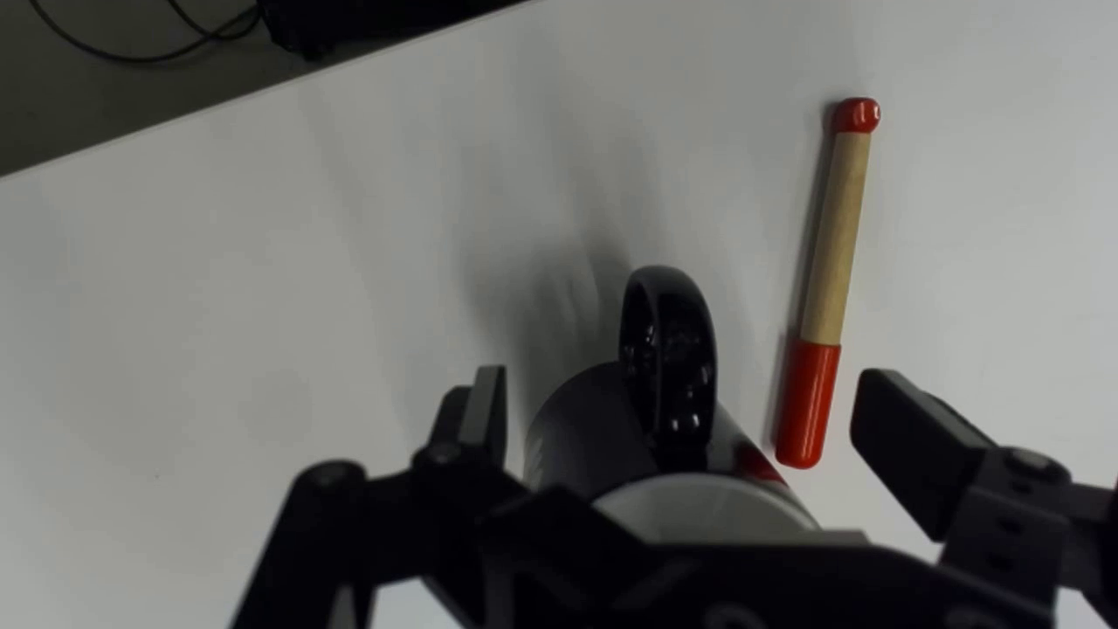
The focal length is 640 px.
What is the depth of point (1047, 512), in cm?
9.7
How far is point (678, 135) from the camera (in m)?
0.247
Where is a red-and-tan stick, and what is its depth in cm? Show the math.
Location: (813, 361)
Edge pixels: (796, 467), (857, 98)
Size in the image = √((857 - 796)² + (467 - 98)²) = 374 px
Physical size ≈ 14.0 cm
Depth = focal length · physical size / size in the image = 640 · 14.0 / 374 = 24.0 cm
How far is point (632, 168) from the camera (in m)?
0.249
